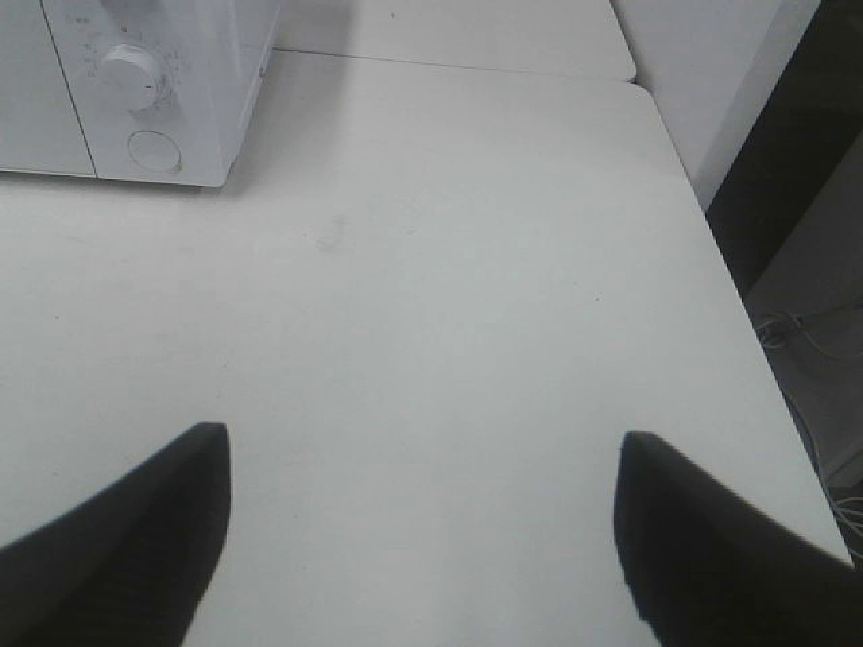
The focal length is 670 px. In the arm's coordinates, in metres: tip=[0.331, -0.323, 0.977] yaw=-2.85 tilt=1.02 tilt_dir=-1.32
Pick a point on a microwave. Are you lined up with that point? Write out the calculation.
Microwave: at (150, 88)
Where the gripper would land if lowered vertically: below the image
Gap right in the image: about -0.162 m
Gap up in the image: about 0.325 m
Image right, in the arm's axes = (cos(yaw), sin(yaw)) = (cos(-2.85), sin(-2.85)) = (-0.958, -0.287)
Image up, in the arm's axes = (-sin(yaw), cos(yaw)) = (0.287, -0.958)
Move = gap right * image right + gap up * image up = -0.162 * (-0.958, -0.287) + 0.325 * (0.287, -0.958) = (0.248, -0.265) m
New position = tip + move = (0.331, -0.323) + (0.248, -0.265) = (0.579, -0.588) m
Length of the move = sqrt(0.248^2 + (-0.265)^2) = 0.363 m
Lined up (within 0.02 m)? 0.363 >= 0.02, so no
